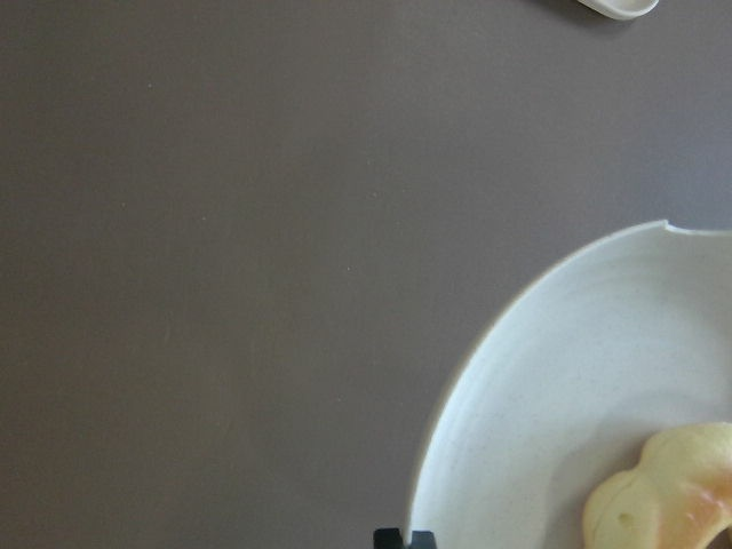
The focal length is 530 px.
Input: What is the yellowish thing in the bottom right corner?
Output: A donut-shaped piece of bread
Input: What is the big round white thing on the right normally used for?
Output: Holding or serving food
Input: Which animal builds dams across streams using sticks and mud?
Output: A beaver
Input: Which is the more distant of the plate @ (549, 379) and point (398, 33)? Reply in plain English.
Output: Point (398, 33) is further.
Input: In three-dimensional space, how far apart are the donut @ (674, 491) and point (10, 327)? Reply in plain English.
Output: approx 10.6 inches
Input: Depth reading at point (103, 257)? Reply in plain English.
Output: 9.7 inches.
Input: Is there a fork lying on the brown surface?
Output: No, there is no fork in view.
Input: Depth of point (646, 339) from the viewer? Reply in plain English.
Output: It's roughly 7.5 inches from the lens.
